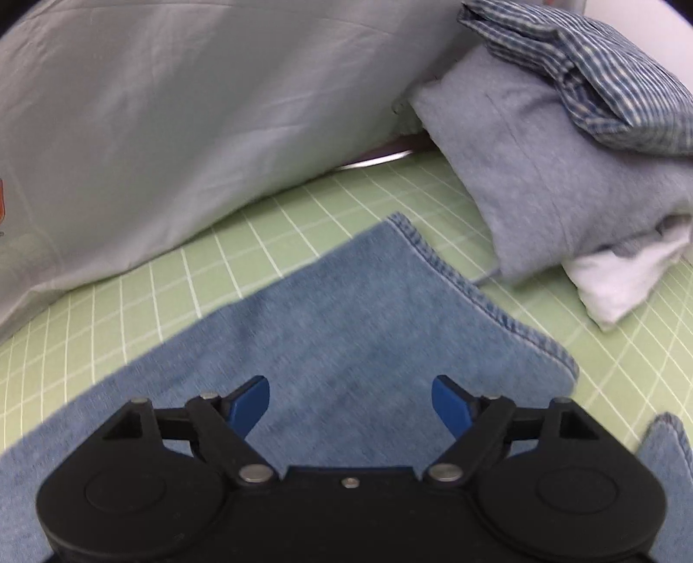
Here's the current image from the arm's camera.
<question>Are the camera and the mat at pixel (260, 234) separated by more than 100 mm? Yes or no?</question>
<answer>Yes</answer>
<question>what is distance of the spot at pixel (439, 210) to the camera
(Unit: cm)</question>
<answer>32.3 cm</answer>
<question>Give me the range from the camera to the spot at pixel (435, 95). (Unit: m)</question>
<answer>0.270 m</answer>
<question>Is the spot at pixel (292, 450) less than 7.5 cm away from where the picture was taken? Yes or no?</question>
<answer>No</answer>
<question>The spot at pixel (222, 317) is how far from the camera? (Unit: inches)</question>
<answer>9.1 in</answer>
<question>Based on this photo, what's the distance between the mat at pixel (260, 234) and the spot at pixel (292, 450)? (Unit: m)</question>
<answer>0.209 m</answer>
